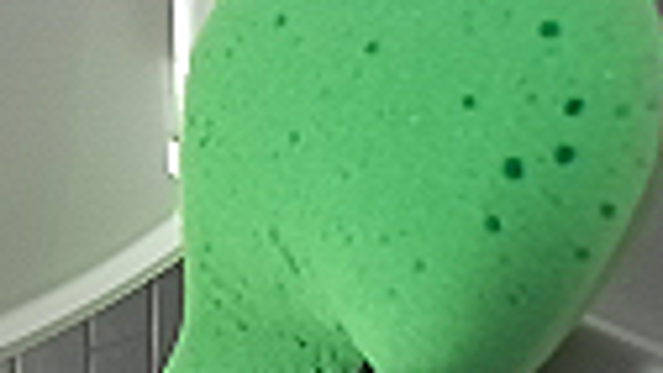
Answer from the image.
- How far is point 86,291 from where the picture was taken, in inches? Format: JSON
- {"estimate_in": 9.0}
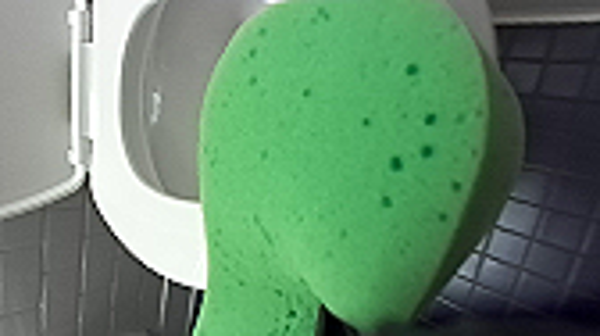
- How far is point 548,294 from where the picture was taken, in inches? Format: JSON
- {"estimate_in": 18.3}
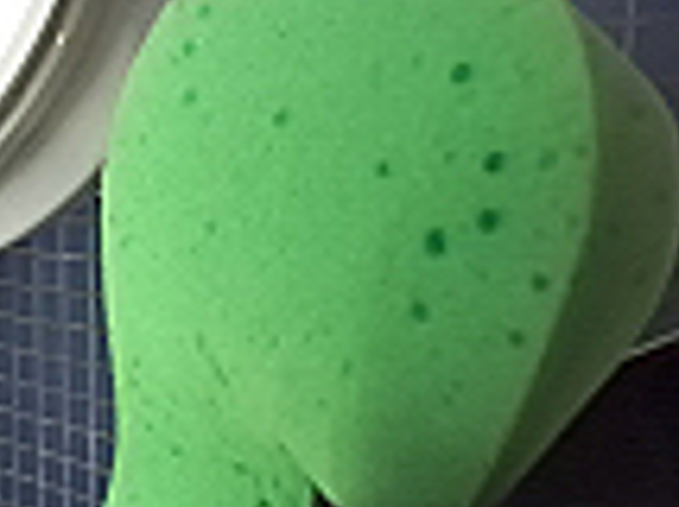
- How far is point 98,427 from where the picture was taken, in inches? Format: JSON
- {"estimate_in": 29.2}
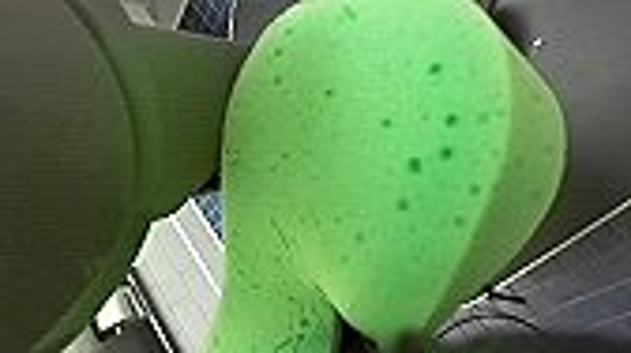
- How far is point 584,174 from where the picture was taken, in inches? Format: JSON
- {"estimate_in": 13.9}
